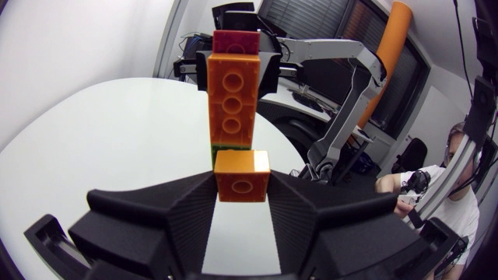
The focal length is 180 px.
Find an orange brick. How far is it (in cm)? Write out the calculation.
Position in the image: (241, 166)
Opposite edges: (215, 176), (268, 176)
Span in pixels = 268 - 215 = 53 px
Actual span ≈ 2.8 cm
Distance from the camera = focal length · actual span / span in pixels = 180 · 2.8 / 53 = 9.5 cm
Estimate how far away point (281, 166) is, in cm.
59.3
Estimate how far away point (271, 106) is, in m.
1.439
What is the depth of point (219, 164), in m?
0.096
